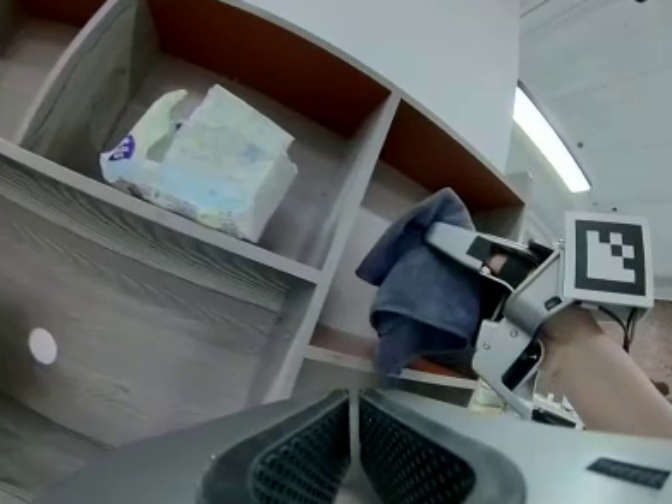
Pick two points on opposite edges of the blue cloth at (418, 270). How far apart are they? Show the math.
True size: about 13.5 cm
Opposite edges: (407, 214), (435, 352)
Size in pixels = sqrt((435 - 407)^2 + (352 - 214)^2) = 141 px
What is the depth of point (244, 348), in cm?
31.5
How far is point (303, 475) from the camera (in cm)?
7.3
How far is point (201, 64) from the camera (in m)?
0.27
